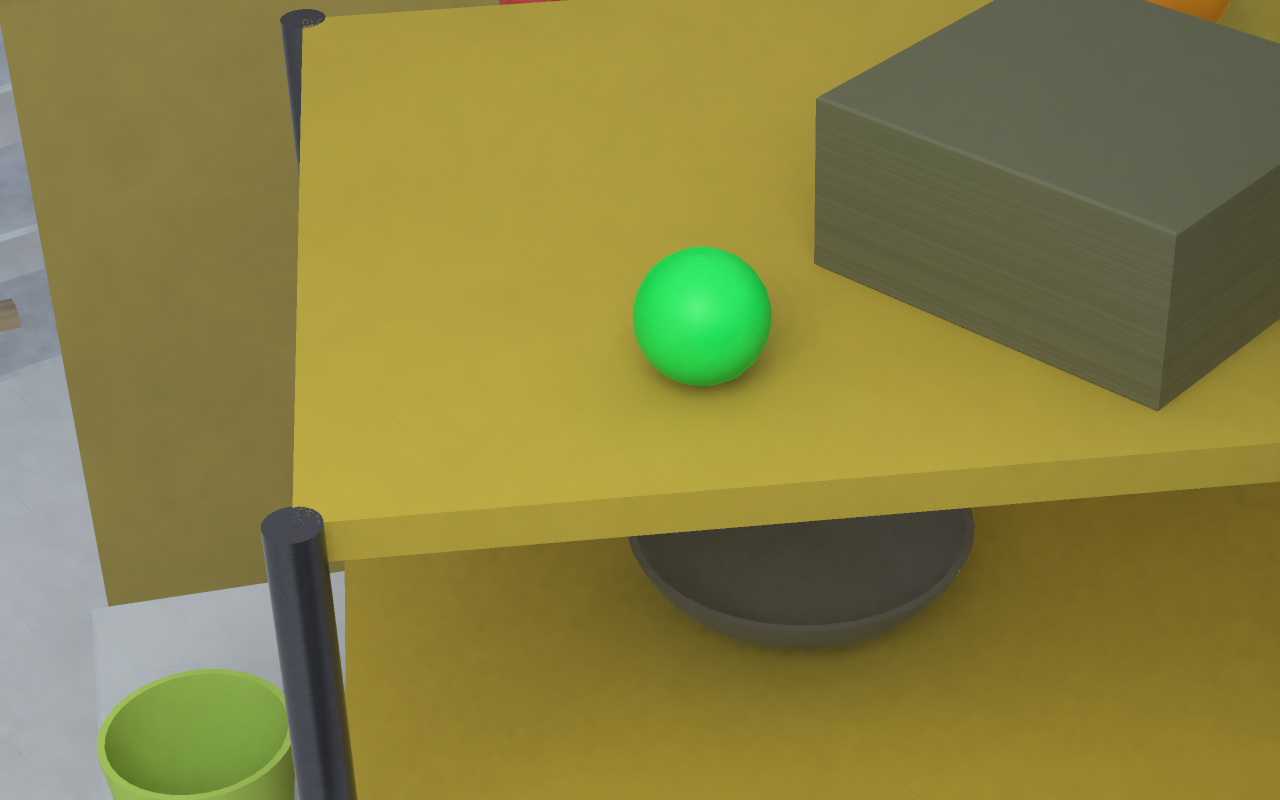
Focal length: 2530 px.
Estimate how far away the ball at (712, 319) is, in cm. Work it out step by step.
Physical span ≈ 3.9 cm
Edge pixels: (636, 294), (767, 338)
Apparent span = √((767 − 636)² + (338 − 294)²) = 138 px
Depth = focal length × physical span ÷ apparent span = 2530 × 3.9 ÷ 138 = 71.5 cm
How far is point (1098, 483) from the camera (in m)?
0.70
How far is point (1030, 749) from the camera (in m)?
0.83
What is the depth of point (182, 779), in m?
1.02
